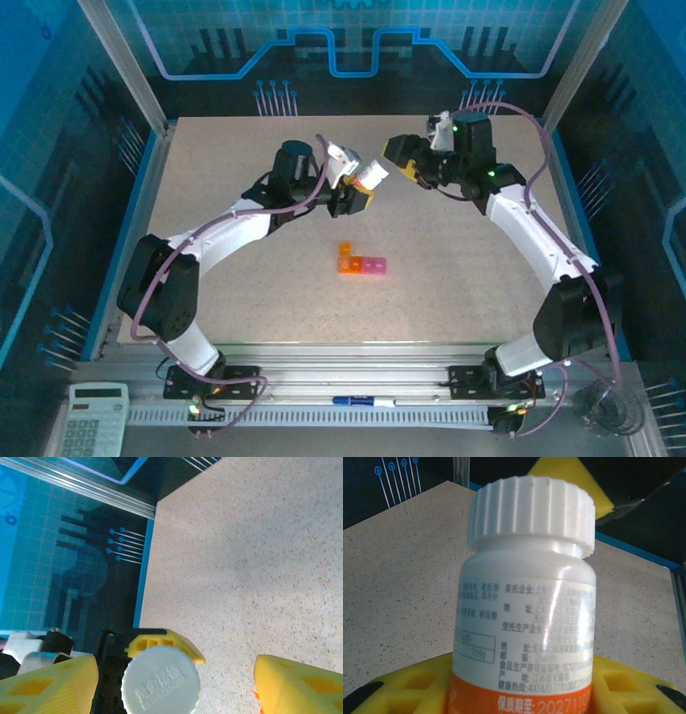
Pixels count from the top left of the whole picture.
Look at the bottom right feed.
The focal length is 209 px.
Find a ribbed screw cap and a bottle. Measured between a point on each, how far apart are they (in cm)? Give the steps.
Ribbed screw cap: at (530, 510), depth ~ 5.9 cm
Bottle: at (525, 618), depth ~ 5.4 cm
Gap across the image ~ 3.0 cm
Depth gap = 5.9 - 5.4 = 0.5 cm
Distance = sqrt(gap across the image**2 + depth gap**2) = sqrt(3.0**2 + 0.5**2) = 3.0 cm
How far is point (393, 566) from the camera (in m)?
0.390
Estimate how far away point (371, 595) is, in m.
0.340
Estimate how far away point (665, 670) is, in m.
0.346
